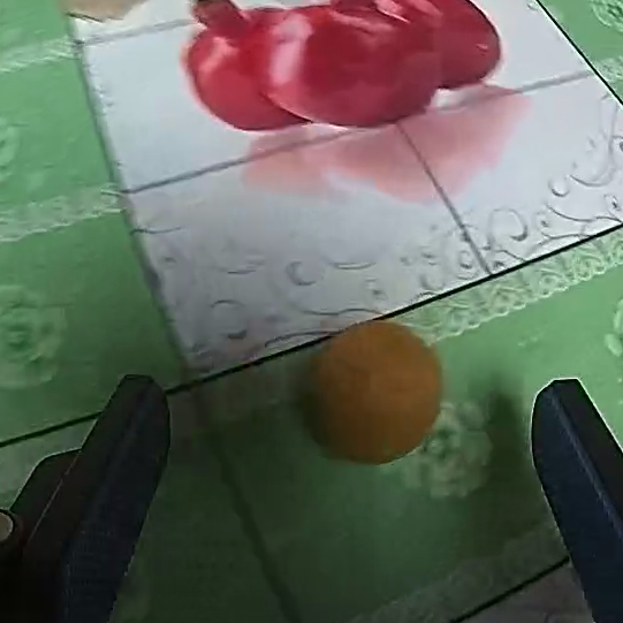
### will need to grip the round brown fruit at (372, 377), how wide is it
2.2 centimeters

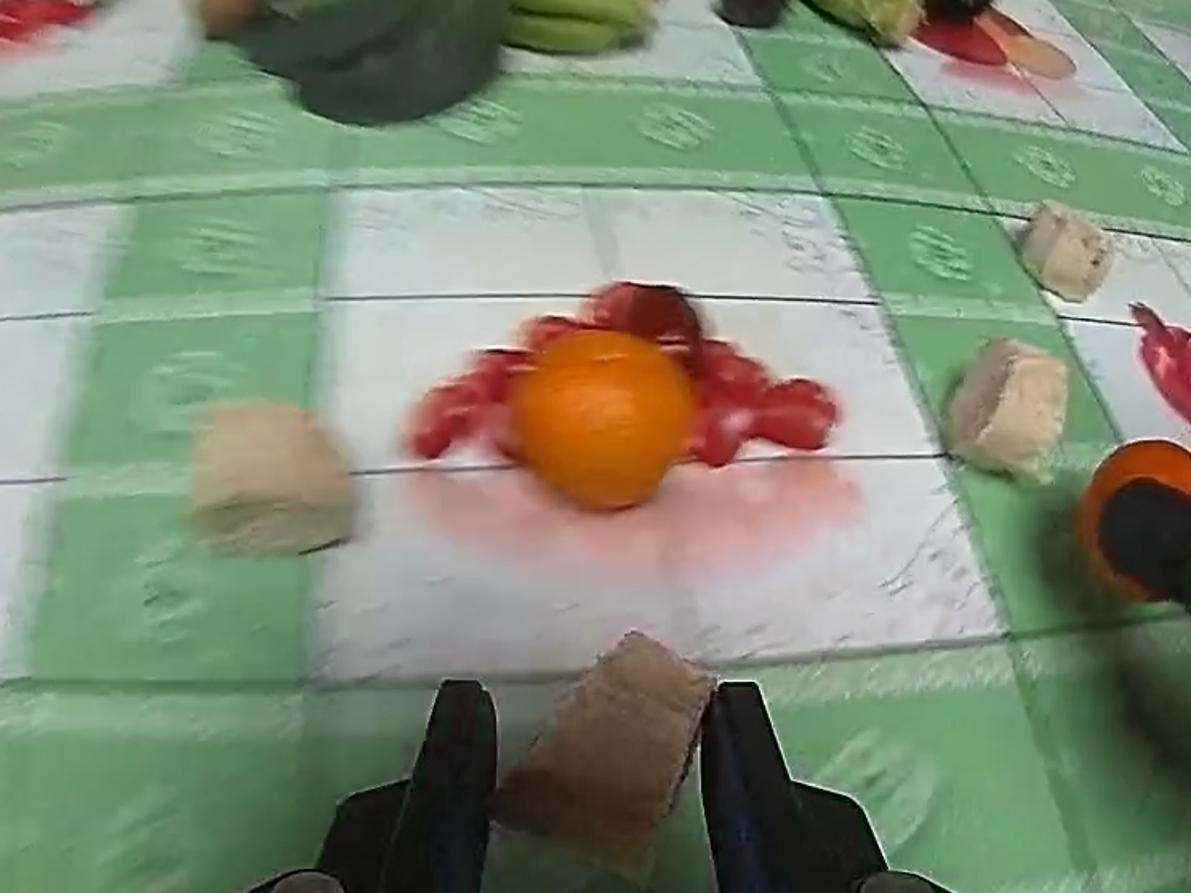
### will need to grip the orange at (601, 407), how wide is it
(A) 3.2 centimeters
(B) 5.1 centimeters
(A) 3.2 centimeters

